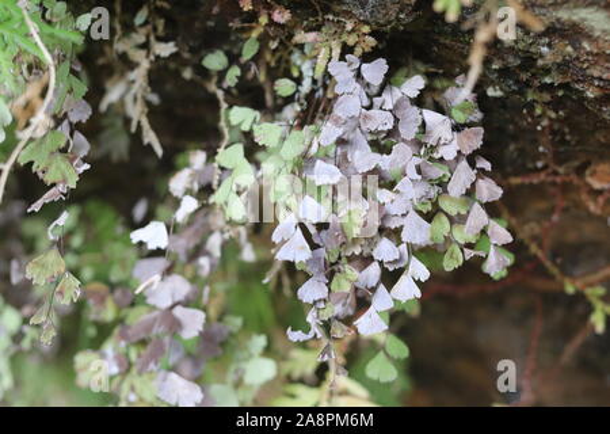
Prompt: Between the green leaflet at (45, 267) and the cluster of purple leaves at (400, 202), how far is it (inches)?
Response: approximately 5 in

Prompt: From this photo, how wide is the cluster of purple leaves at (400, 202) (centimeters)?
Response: approximately 7 cm

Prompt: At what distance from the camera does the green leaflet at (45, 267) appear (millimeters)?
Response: approximately 307 mm

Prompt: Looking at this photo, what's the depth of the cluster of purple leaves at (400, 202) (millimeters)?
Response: approximately 297 mm

